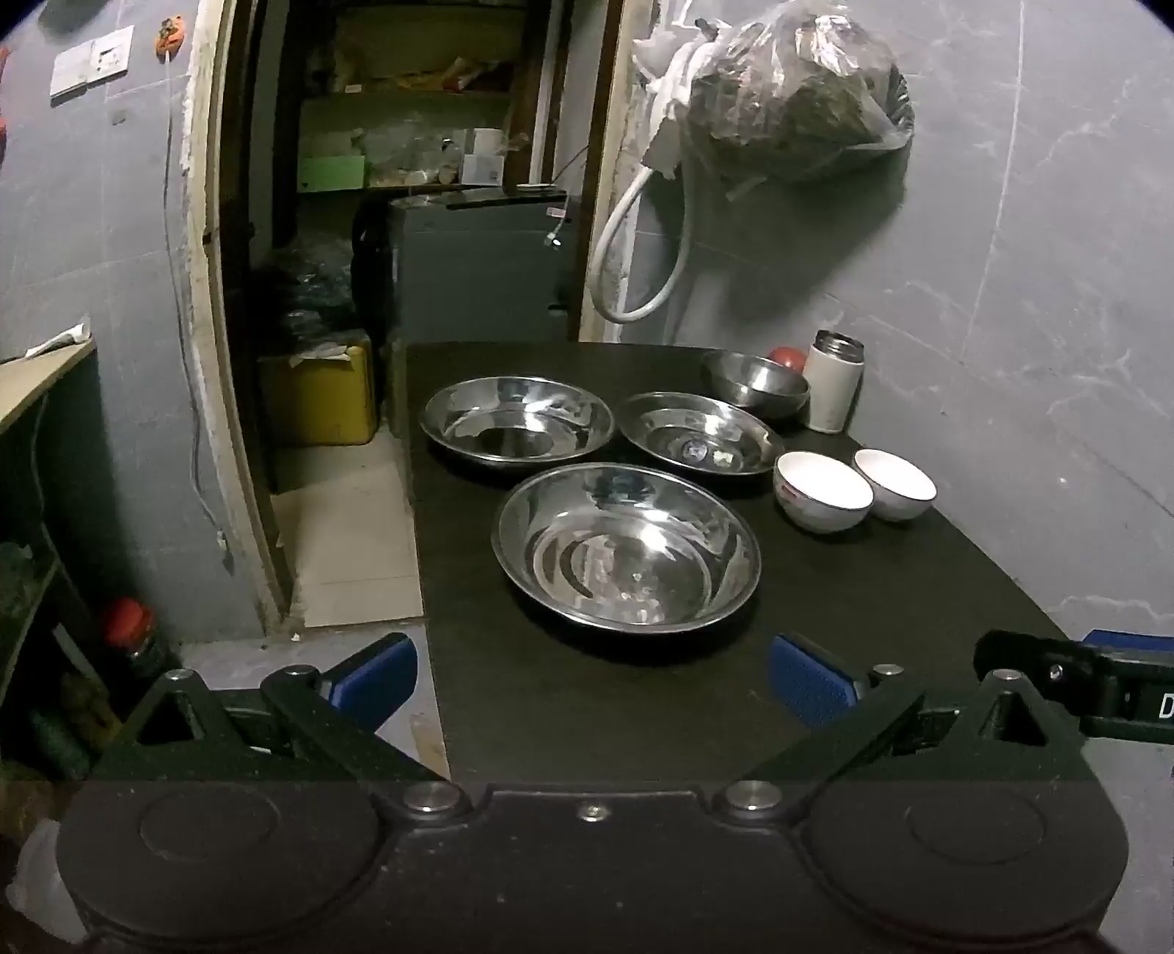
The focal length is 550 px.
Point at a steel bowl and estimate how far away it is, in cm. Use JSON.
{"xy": [621, 548], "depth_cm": 36.3}
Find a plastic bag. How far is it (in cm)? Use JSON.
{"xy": [797, 97], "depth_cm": 41.9}
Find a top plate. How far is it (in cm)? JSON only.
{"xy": [695, 432], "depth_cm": 53.5}
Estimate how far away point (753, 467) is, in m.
0.476
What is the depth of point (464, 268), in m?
1.173
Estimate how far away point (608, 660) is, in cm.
29.1
